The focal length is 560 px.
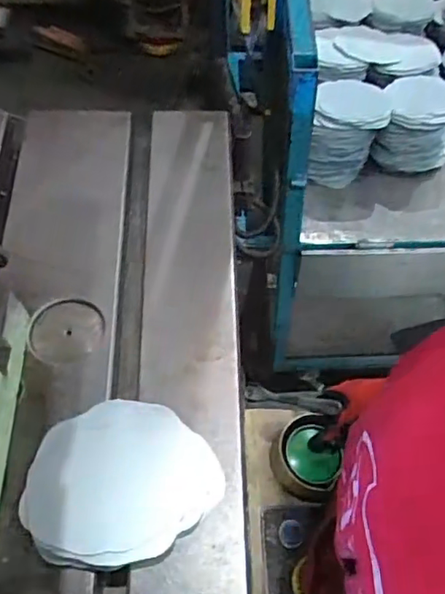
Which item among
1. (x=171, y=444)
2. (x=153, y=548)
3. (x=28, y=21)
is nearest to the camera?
(x=153, y=548)

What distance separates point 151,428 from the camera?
0.559m

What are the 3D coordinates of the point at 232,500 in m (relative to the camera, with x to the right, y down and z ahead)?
(0.010, 0.203, 0.537)

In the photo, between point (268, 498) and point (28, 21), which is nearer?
point (268, 498)

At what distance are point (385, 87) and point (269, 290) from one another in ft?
2.388

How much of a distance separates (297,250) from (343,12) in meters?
0.505

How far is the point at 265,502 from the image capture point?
0.601m

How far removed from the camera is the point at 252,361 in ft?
5.918

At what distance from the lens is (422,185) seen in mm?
1156

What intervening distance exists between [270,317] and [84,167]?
1078mm

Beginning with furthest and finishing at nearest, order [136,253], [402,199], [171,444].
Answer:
[402,199]
[136,253]
[171,444]

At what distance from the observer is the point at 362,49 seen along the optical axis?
45.59 inches

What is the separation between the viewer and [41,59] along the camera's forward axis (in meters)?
2.566

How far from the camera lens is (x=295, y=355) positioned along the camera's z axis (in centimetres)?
154.9

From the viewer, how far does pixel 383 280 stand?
3.753ft

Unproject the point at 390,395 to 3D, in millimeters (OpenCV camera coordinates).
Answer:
(101, 60, 325)

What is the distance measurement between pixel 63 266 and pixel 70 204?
0.105 meters

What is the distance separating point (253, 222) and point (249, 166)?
0.127 meters

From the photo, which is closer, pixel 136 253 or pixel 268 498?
pixel 268 498

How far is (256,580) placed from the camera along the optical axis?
0.563 metres

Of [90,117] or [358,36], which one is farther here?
[358,36]

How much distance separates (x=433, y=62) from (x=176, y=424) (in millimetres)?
948

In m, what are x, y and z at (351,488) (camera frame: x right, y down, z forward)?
(0.081, 0.120, 0.334)
